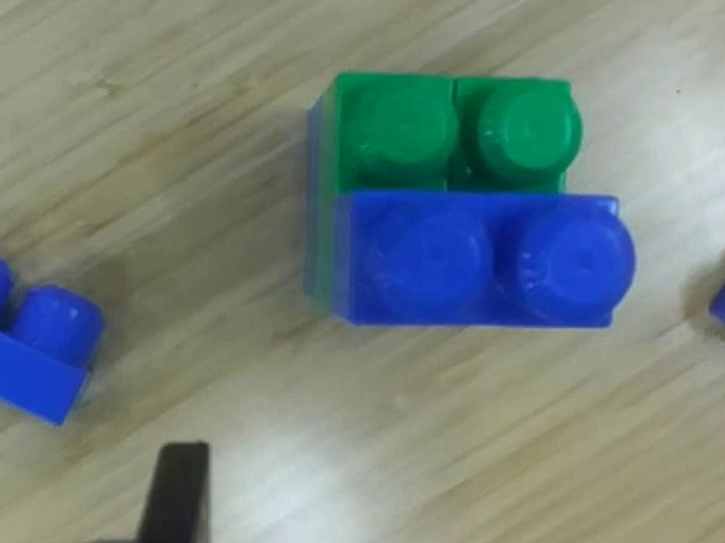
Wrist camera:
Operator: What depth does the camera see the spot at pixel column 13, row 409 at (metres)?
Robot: 0.343 m
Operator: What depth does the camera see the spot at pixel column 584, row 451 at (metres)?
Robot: 0.366 m
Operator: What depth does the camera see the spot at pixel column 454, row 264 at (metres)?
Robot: 0.236 m
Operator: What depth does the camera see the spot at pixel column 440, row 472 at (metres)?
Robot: 0.358 m
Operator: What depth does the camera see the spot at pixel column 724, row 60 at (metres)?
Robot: 0.366 m
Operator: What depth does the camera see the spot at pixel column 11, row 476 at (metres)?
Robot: 0.343 m
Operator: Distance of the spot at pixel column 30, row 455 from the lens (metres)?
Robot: 0.344 m
